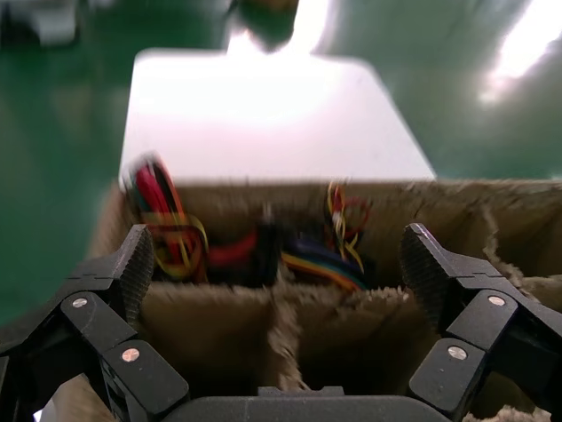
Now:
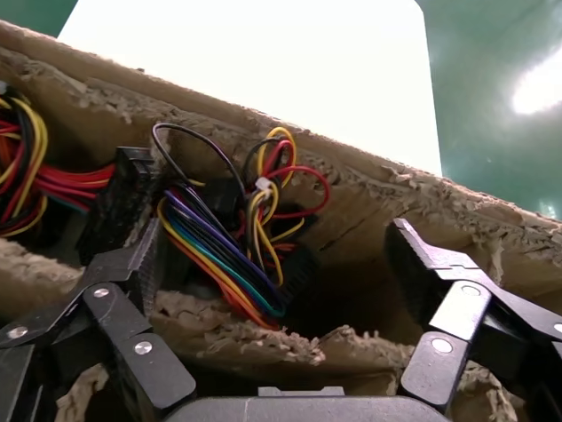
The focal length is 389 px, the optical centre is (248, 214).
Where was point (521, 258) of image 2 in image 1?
[505, 212]
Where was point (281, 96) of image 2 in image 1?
[293, 167]
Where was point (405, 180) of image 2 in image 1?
[410, 190]
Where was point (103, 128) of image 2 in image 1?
[232, 218]
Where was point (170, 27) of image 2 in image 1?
[195, 147]
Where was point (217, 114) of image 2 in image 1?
[293, 189]
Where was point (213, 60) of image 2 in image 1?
[234, 159]
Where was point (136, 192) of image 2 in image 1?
[277, 240]
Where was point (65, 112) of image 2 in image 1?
[210, 217]
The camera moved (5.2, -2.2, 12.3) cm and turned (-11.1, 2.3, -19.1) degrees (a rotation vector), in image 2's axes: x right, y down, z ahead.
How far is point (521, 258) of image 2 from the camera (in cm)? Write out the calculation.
Same point in image 1: (505, 212)
Lens distortion: small
Corrected for the turn = (505, 212) rotated by (11.1, -2.3, 19.1) degrees = (482, 219)
Disparity in x = 482 - 521 = -39 px
Pixels from centre = 482 - 248 = 234 px
Depth = (focal length * move right - pixels from centre * move ahead) / disparity = (389 * 5.2 - 234 * 12.3) / (-39) = (2022.8 - 2878.2) / (-39) = -855.4 / (-39) = 21.9 cm
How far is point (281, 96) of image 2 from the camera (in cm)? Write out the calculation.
Same point in image 1: (293, 167)
Lens distortion: small
Corrected for the turn = (293, 167) rotated by (11.1, -2.3, 19.1) degrees = (305, 105)
Disparity in x = 305 - 281 = 24 px
Pixels from centre = 305 - 248 = 57 px
Depth = (focal length * move right - pixels from centre * move ahead) / disparity = (389 * 5.2 - 57 * 12.3) / 24 = (2022.8 - 701.1) / 24 = 1321.7 / 24 = 55.1 cm
